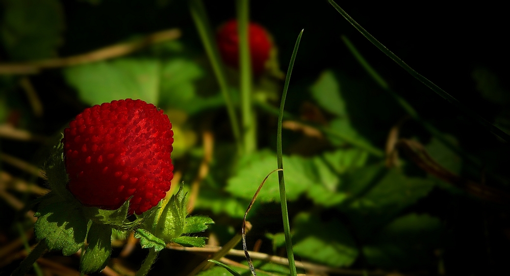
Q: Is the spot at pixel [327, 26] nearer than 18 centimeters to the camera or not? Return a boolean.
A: True
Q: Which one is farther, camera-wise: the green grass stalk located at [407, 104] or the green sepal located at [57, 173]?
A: green grass stalk
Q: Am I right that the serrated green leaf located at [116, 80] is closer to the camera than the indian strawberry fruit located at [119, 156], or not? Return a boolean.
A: False
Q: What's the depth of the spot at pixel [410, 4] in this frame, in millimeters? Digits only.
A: 79
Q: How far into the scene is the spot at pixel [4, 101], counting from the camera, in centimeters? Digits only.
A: 8.5
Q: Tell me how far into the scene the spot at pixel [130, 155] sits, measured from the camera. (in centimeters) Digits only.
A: 4.7
